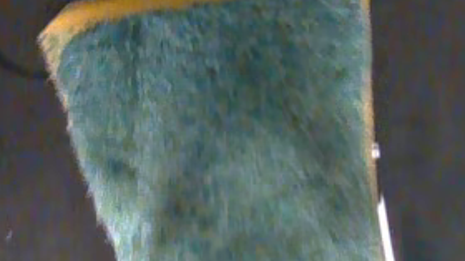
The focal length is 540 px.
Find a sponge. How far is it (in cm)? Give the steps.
Position in the image: (225, 145)
Opposite edges: (95, 205), (375, 183)
Size in pixels = sqrt((375 - 95)^2 + (205 - 183)^2) = 281 px
Actual size: about 5.0 cm
Depth = focal length * actual size / size in pixels = 540 * 5.0 / 281 = 9.6 cm
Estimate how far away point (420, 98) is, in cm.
12.1
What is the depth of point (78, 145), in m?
0.09
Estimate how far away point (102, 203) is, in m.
0.10
